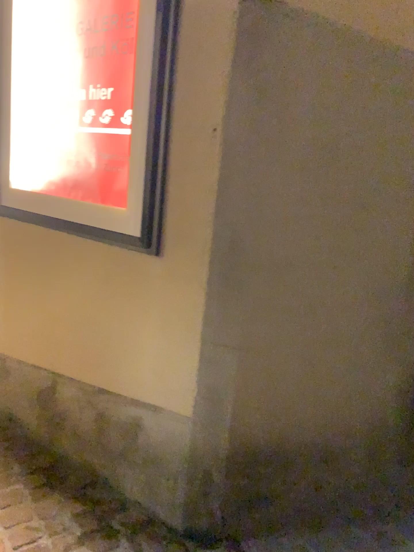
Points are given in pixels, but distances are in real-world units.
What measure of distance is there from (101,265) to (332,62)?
1.04 m

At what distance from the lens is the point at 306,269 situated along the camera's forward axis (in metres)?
1.46

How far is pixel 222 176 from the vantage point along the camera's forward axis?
1.33m

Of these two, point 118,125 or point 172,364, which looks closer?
point 172,364

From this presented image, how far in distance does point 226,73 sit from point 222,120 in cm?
13

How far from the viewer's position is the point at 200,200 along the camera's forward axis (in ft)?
4.56

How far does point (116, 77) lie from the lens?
1.69m

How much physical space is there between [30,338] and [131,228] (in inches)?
37.1

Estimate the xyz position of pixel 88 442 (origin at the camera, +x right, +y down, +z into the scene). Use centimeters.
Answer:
(-49, 72, 191)

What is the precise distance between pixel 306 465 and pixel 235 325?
0.67 meters

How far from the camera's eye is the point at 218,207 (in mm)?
1349

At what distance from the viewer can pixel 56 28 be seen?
1962mm

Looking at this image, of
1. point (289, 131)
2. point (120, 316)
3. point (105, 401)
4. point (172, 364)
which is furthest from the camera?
point (105, 401)

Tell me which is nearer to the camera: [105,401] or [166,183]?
[166,183]

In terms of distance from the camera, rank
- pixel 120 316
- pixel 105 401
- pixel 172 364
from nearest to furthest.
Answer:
1. pixel 172 364
2. pixel 120 316
3. pixel 105 401

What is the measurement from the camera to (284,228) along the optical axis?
139cm

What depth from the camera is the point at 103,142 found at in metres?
1.78

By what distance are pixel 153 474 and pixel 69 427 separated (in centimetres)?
53

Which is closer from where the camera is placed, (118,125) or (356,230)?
(356,230)

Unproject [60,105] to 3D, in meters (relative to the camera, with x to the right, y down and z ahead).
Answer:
(-0.63, -0.71, 1.97)

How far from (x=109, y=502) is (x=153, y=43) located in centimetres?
161

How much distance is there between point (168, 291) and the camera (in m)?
1.51

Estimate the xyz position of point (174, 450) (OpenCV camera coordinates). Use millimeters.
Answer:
(-109, 624, 1580)
